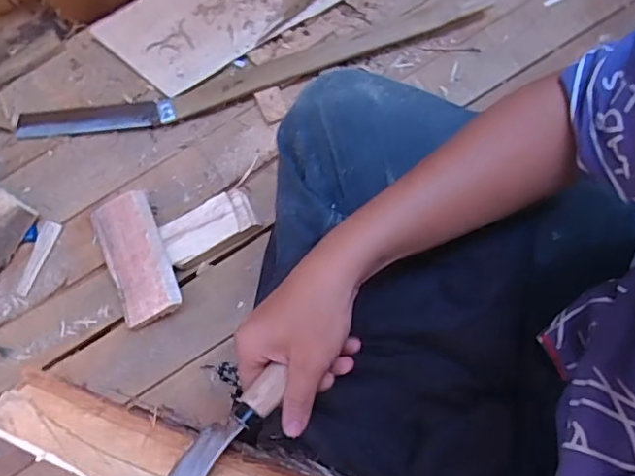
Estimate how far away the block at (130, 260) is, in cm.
64.9
